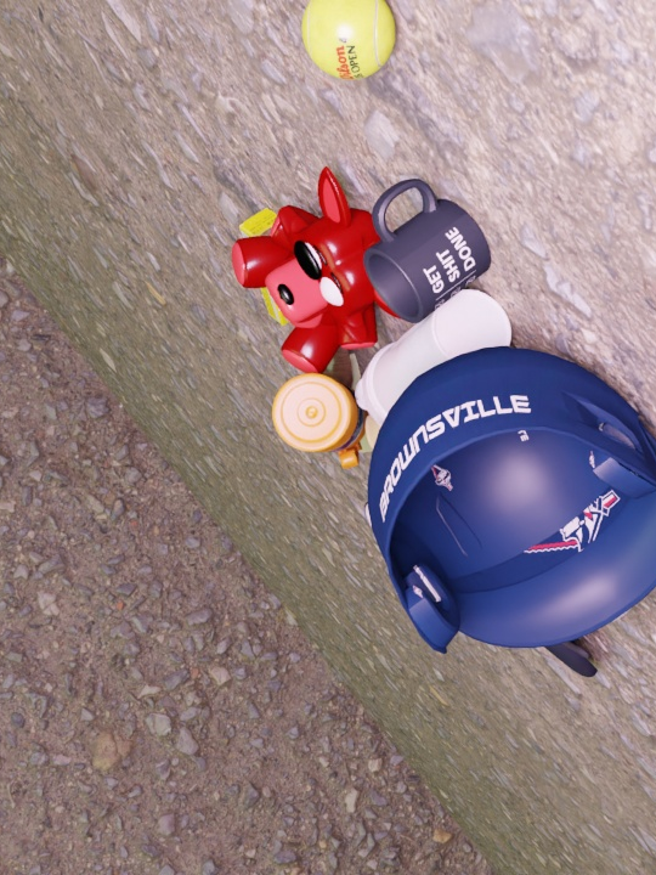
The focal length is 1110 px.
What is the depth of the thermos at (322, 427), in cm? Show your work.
Opposite edges: (282, 384), (357, 466)
True size across the view ≈ 11.6 cm
Apparent size = sqrt((357 - 282)^2 + (466 - 384)^2) = 111 px
Depth = focal length * true size / apparent size = 1110 * 11.6 / 111 = 116.0 cm
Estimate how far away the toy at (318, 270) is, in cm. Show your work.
Opposite edges: (285, 205), (372, 347)
True size across the view ≈ 15.9 cm
Apparent size = sqrt((372 - 285)^2 + (347 - 205)^2) = 167 px
Depth = focal length * true size / apparent size = 1110 * 15.9 / 167 = 105.7 cm
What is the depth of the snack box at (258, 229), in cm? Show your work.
Opposite edges: (267, 208), (279, 325)
True size across the view ≈ 13.3 cm
Apparent size = sqrt((279 - 267)^2 + (325 - 208)^2) = 118 px
Depth = focal length * true size / apparent size = 1110 * 13.3 / 118 = 125.1 cm
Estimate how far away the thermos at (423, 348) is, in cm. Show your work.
Opposite edges: (355, 397), (503, 308)
True size across the view ≈ 16.0 cm
Apparent size = sqrt((503 - 355)^2 + (397 - 308)^2) = 173 px
Depth = focal length * true size / apparent size = 1110 * 16.0 / 173 = 102.7 cm
